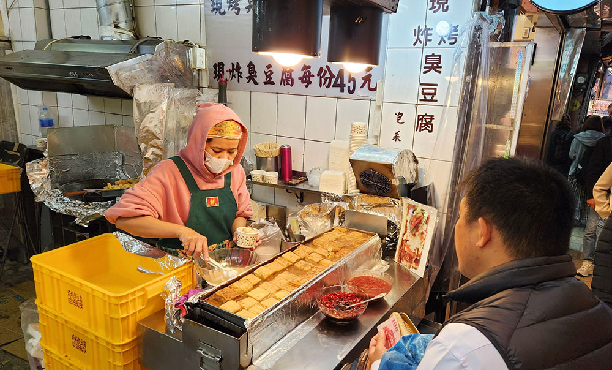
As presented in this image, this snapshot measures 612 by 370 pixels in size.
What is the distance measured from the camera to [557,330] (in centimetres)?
88

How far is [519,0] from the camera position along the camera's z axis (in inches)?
96.3

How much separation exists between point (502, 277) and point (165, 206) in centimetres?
162

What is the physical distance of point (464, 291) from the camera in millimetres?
1042

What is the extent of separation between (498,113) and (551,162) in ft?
13.9

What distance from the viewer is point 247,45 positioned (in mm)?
3334

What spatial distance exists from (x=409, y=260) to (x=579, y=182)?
479 centimetres

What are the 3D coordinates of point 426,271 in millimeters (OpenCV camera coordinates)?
(711, 506, 2359)

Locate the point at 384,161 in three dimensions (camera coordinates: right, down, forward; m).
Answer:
(0.45, -0.13, 2.28)

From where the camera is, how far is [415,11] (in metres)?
2.52

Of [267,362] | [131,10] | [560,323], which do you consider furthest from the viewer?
[131,10]

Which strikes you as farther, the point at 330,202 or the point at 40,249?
the point at 40,249

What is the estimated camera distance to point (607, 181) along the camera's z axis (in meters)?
3.32

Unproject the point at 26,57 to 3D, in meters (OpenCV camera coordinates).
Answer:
(-2.44, -1.12, 3.51)

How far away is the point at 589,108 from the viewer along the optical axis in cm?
898

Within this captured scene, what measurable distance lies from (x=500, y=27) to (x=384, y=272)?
161 cm

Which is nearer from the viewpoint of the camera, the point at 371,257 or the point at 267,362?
the point at 267,362

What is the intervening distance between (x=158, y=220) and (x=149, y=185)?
20 centimetres

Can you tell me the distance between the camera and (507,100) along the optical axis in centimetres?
247

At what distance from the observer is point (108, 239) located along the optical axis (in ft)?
6.72

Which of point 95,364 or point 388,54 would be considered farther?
point 388,54

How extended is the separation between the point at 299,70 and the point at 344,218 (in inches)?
51.2

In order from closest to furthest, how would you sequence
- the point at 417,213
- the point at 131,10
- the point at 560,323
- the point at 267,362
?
the point at 560,323, the point at 267,362, the point at 417,213, the point at 131,10
